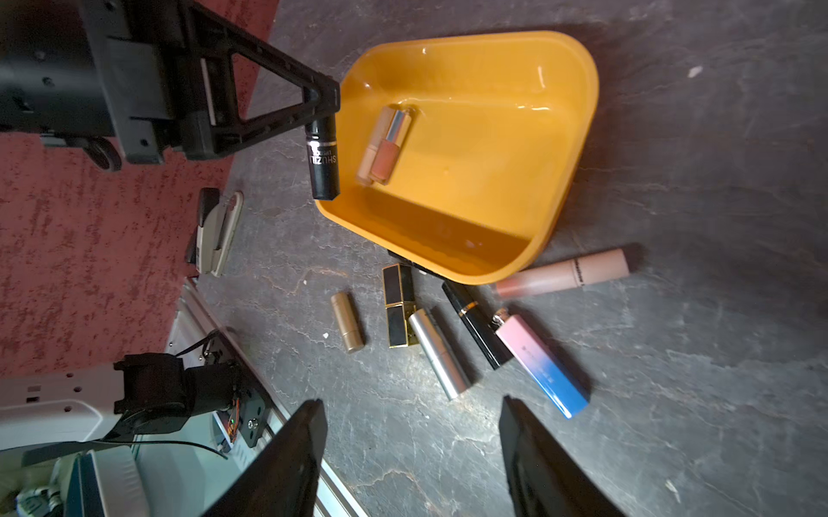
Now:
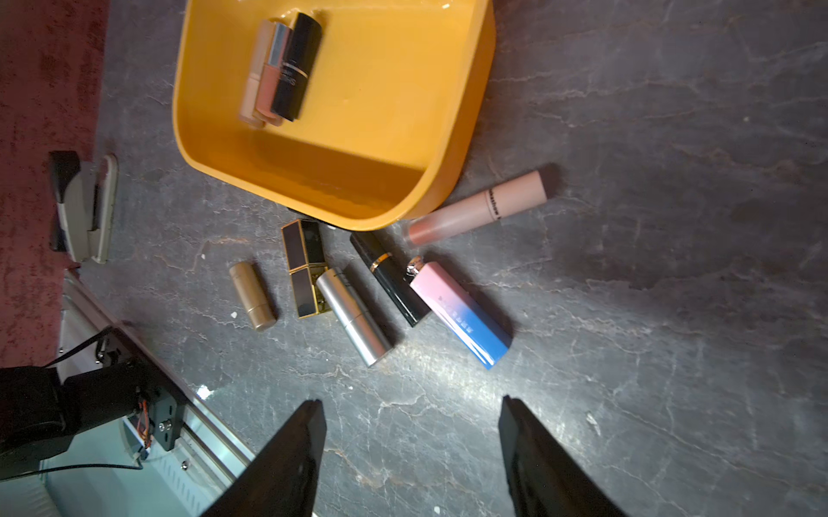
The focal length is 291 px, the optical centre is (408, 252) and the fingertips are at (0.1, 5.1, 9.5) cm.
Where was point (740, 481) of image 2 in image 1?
out of view
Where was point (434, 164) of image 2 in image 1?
[539, 237]
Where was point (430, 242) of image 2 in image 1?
[514, 297]
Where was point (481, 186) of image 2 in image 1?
[565, 255]
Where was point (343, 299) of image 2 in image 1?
[431, 336]
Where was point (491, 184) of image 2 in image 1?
[575, 254]
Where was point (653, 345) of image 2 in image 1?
[737, 422]
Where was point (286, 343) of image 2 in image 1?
[370, 367]
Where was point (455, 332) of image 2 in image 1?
[535, 381]
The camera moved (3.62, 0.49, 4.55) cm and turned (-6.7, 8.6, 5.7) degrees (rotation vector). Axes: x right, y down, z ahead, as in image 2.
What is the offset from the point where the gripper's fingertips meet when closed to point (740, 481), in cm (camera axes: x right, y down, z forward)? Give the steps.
Match in image 1: out of view, so can't triangulate
Estimated depth ≈ 14.0 cm
Right of the camera ≈ 16.0 cm
Down from the camera ≈ 10.3 cm
From the fingertips = (right, down, depth) − fingertips = (16.0, 10.3, 14.0) − (0.1, 5.1, 9.5) = (15.9, 5.2, 4.5) cm
Would closing now pinch that exact spot? no
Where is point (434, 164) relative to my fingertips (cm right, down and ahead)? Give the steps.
Match in image 1: (539, 237)
Lens distortion: small
Without the rotation = (539, 237) rotated by (6.7, -8.6, -5.7) degrees = (487, 194)
Parallax in x = 487 − 434 = 53 px
Pixels from centre = 487 − 408 = 79 px
Depth = (focal length × move right − pixels from centre × move ahead) ÷ parallax = (291 × 3.62 − 79 × 4.55) ÷ 53 = (1053.42 − 359.45) ÷ 53 = 693.97 ÷ 53 = 13.1 cm
Right of the camera ≈ 1.2 cm
Down from the camera ≈ -3.7 cm
From the fingertips = (right, down, depth) − fingertips = (1.2, -3.7, 13.1) − (0.1, 5.1, 9.5) = (1.1, -8.8, 3.6) cm
Would closing now pinch that exact spot? no
